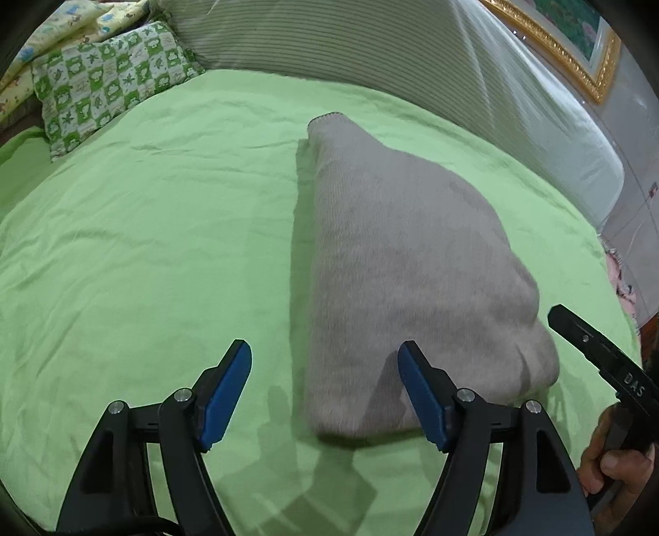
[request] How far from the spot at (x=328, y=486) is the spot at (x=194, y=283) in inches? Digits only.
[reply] 6.8
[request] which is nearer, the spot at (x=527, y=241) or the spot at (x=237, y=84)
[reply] spot at (x=527, y=241)
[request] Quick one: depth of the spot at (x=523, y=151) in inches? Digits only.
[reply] 17.1
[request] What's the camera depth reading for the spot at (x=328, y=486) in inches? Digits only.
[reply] 4.6
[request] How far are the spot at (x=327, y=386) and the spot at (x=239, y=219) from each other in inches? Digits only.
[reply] 6.5
